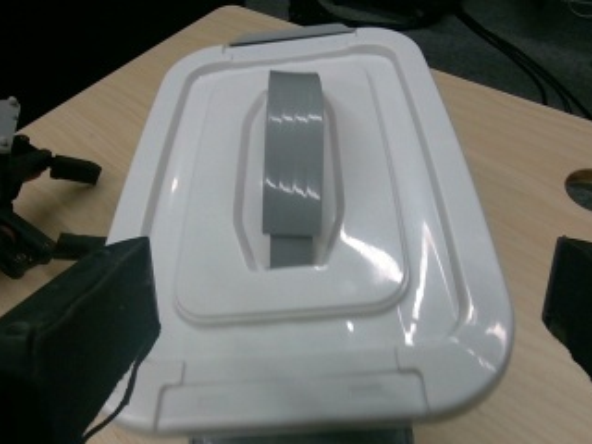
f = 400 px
Between the spot at 544,80 and the lid near 311,243, how far is it (cm)? Digits only.
Answer: 154.9
Would the spot at 169,117 be more than 20 cm from the camera in this shot? (Y/N)
Answer: Y.
What's the straight distance from the spot at 308,95 over to the spot at 235,393 (cm)? Digits only.
Answer: 13.0
Tell me whether the spot at 308,95 is closer to the camera than the spot at 235,393. (Y/N)
Answer: N.
